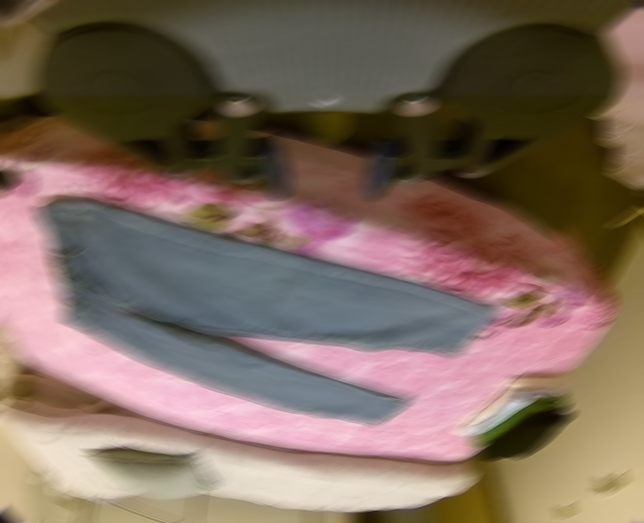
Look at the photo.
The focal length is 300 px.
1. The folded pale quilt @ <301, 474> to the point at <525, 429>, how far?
0.736 meters
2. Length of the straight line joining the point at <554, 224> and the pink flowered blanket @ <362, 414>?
1.150 meters
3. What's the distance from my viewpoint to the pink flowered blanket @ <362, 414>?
0.772 meters
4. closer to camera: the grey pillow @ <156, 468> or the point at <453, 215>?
The point at <453, 215>
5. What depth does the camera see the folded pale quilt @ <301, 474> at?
0.848 meters
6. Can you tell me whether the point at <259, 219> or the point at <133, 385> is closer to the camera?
The point at <259, 219>
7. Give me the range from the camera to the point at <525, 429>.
0.625 meters
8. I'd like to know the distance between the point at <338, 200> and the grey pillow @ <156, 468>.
1.039 meters
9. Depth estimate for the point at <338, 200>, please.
0.480 meters
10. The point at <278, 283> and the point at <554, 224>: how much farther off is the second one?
0.566 meters
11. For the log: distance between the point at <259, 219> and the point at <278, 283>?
0.119 meters
